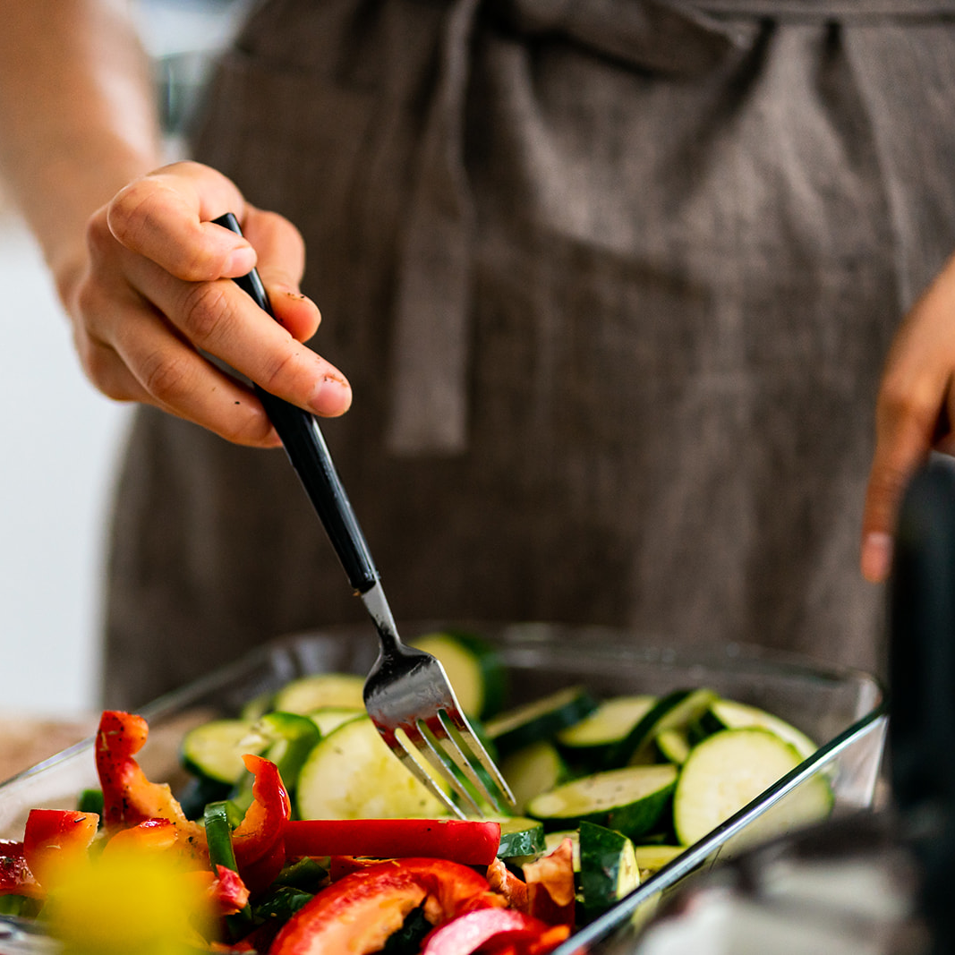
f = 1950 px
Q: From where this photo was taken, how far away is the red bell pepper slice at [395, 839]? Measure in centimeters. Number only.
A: 54
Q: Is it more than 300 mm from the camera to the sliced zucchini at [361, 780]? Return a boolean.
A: True
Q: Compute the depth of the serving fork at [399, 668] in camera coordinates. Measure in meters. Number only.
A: 0.60
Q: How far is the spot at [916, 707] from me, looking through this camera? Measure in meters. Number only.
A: 0.39
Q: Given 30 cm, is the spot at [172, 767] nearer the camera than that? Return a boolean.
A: False
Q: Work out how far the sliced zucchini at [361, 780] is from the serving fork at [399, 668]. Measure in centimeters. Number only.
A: 4
